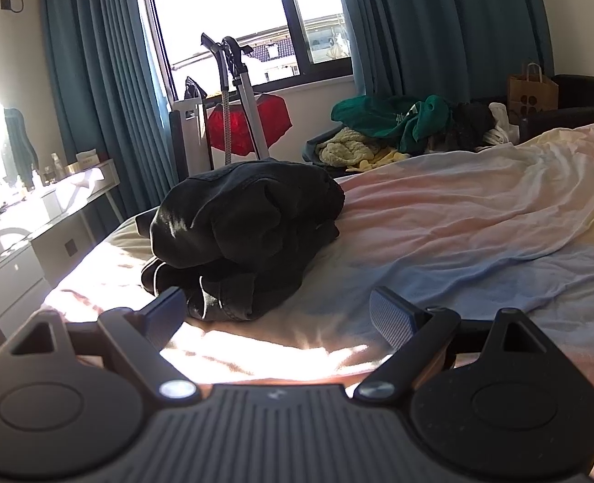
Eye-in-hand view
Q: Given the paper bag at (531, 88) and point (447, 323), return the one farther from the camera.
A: paper bag at (531, 88)
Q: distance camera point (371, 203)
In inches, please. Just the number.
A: 24.7
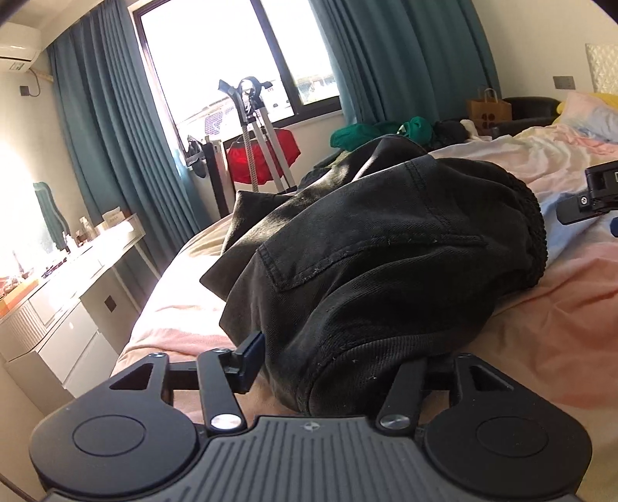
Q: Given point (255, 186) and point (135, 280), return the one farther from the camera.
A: point (135, 280)
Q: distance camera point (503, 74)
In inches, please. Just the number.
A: 56.4
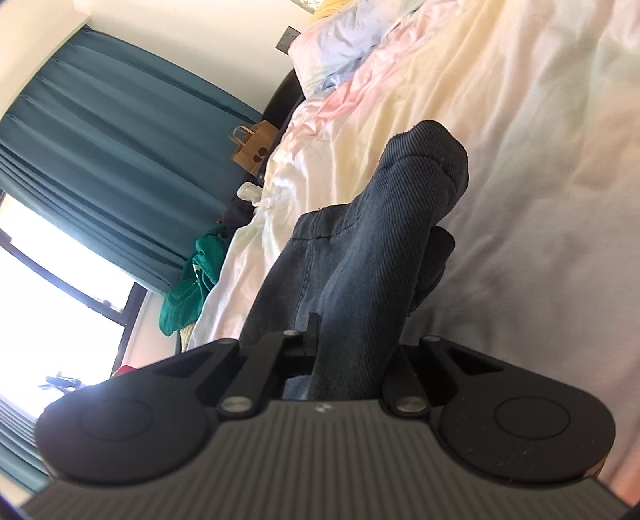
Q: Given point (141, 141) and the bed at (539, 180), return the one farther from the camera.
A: point (141, 141)
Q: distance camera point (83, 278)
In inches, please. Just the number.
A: 53.2
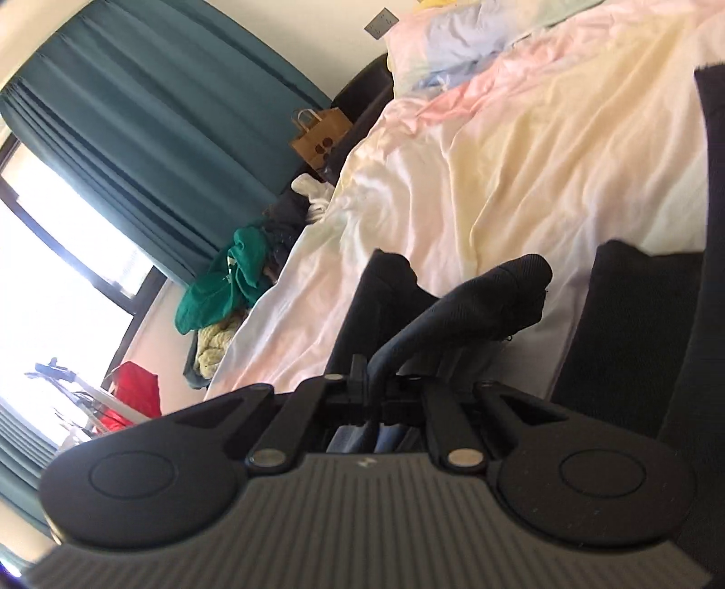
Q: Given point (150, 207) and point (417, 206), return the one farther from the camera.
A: point (150, 207)
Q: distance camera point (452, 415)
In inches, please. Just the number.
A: 2.9
